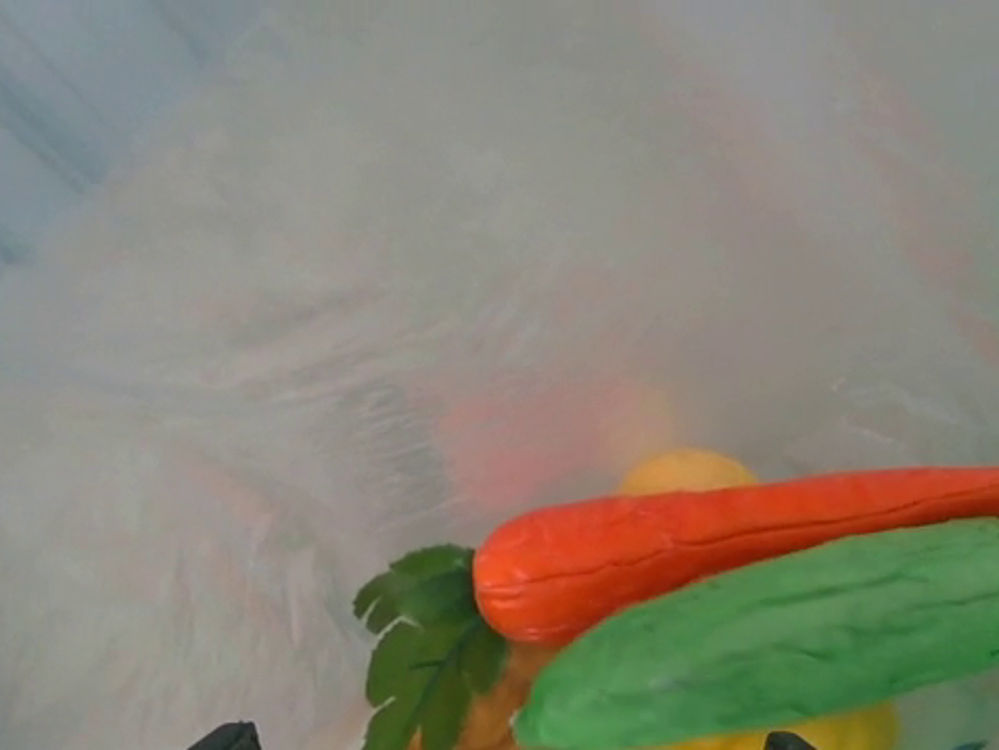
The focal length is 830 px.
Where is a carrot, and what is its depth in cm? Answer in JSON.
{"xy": [559, 567], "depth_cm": 21.0}
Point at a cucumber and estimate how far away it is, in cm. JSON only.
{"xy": [851, 623], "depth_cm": 18.0}
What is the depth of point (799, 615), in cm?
18.2
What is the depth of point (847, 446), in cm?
28.7
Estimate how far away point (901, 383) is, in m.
0.288
